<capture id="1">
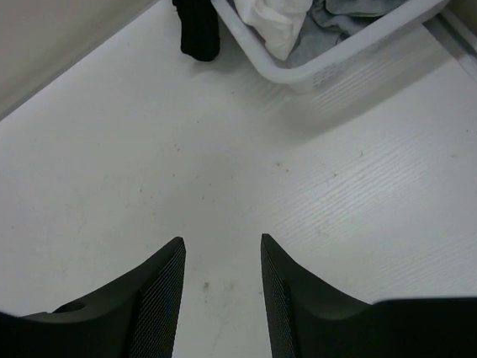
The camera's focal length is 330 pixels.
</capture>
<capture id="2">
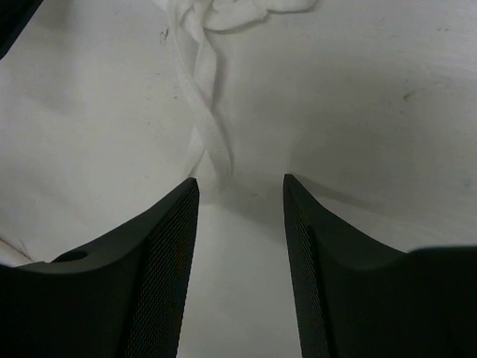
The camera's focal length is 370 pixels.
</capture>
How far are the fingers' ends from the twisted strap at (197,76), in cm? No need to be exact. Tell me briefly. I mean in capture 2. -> The twisted strap at (197,76) sits 5 cm from the gripper's fingertips.
